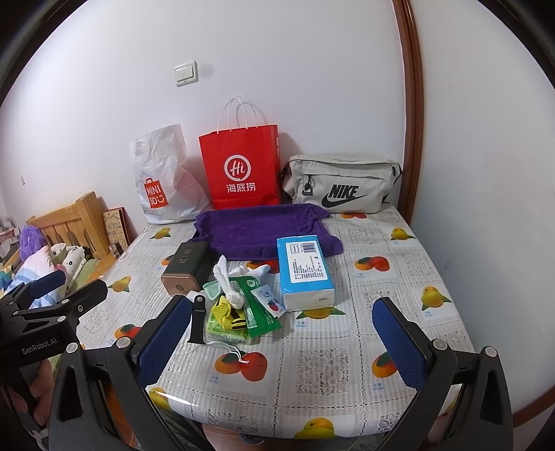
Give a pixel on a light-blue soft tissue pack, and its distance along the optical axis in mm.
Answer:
[304, 269], 378 mm

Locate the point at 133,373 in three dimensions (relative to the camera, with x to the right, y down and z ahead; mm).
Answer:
(-52, 48, 49)

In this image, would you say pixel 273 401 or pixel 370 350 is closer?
pixel 273 401

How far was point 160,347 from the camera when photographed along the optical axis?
2.81 inches

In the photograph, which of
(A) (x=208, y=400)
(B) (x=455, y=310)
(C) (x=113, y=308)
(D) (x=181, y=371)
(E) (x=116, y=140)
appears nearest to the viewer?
(A) (x=208, y=400)

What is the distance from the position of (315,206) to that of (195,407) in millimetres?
574

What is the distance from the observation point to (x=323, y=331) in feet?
1.07

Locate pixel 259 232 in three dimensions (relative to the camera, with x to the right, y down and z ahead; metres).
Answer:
(-0.063, -0.010, 0.588)

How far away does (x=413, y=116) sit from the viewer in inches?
22.16

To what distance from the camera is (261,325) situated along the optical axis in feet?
1.01

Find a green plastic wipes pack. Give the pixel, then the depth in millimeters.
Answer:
(257, 305), 331 millimeters

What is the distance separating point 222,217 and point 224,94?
1.409 feet

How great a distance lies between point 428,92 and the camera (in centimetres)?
46.5

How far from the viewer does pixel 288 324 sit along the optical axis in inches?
13.65

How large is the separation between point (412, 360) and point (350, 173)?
615 millimetres

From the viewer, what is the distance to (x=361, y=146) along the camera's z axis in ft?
2.23

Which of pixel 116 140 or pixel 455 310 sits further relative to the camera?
pixel 116 140

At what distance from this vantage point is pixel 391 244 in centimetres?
51.0

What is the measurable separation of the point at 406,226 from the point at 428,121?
1.257 feet
